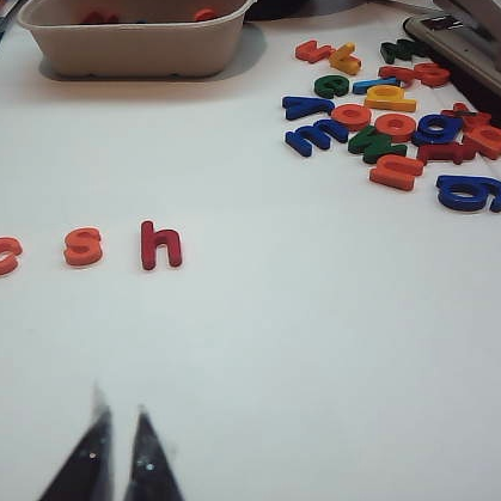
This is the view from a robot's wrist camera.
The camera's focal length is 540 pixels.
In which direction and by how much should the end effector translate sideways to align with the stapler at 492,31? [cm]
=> Right: 21.1 centimeters.
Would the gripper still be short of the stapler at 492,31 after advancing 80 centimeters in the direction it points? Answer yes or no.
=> No.
